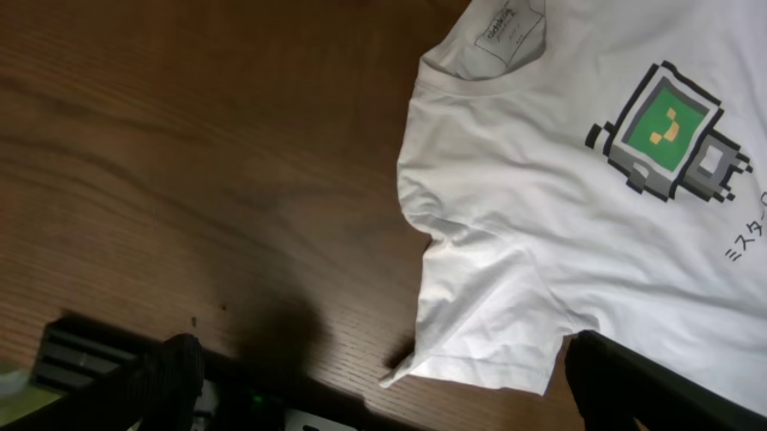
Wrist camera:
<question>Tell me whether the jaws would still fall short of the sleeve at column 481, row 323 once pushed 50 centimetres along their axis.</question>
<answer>nope</answer>
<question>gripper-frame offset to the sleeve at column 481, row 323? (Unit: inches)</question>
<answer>You'd move 3.5 inches right, 7.0 inches down and 8.2 inches forward.</answer>
